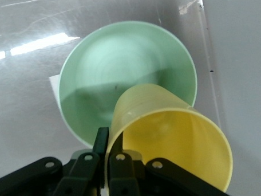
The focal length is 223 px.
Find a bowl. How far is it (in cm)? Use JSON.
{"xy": [122, 63], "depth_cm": 23.3}
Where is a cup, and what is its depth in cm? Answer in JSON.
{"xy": [168, 137], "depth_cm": 19.4}
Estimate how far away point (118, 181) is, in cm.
9.1
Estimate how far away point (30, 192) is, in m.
0.097
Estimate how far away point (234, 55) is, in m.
0.213
